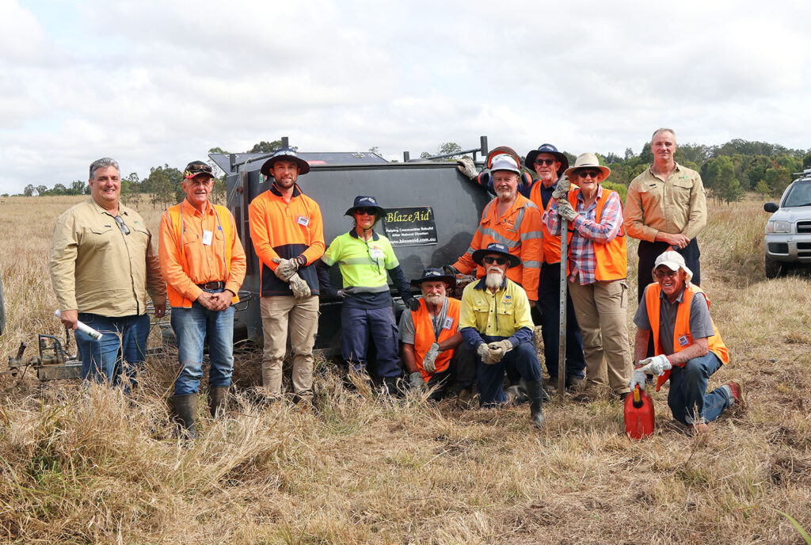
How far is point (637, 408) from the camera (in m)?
4.988
